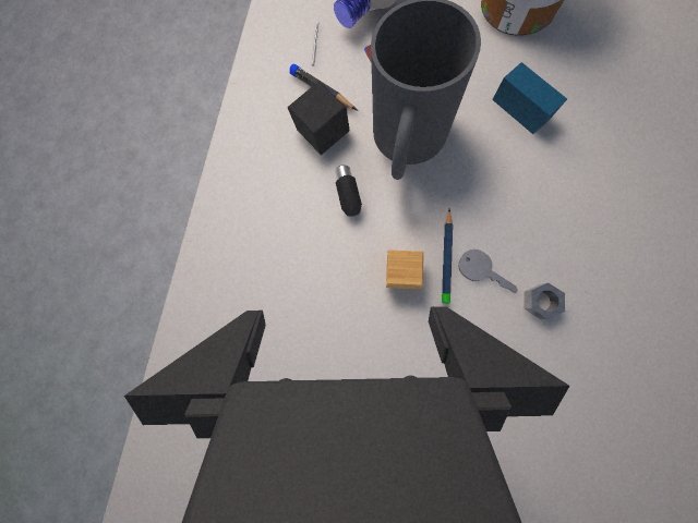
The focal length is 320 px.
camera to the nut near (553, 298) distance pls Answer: 26.3 centimetres
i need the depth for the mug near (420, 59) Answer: 26.4 centimetres
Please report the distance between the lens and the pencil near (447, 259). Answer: 27.6 centimetres
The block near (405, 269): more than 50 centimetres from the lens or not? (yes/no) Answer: no
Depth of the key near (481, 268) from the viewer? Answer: 27.6 centimetres
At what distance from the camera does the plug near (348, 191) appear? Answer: 28.3 centimetres
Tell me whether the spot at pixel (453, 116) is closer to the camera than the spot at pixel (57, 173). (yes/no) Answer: yes
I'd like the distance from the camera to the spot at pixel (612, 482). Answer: 24.3 centimetres
